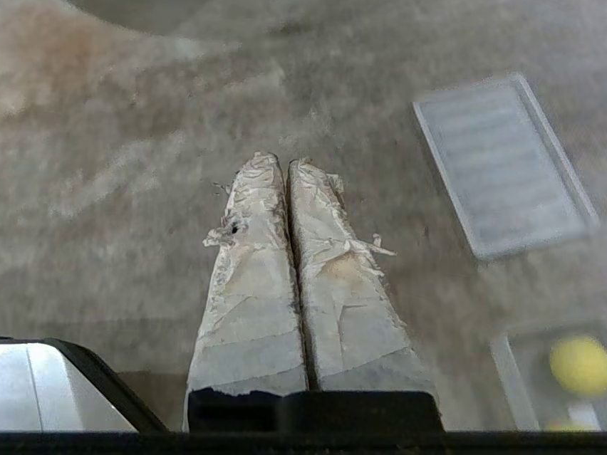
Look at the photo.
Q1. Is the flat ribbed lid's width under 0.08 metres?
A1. no

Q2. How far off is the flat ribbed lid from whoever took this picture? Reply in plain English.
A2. The flat ribbed lid sits about 0.689 metres away.

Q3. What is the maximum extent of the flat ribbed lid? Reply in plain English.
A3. It's 0.271 metres long.

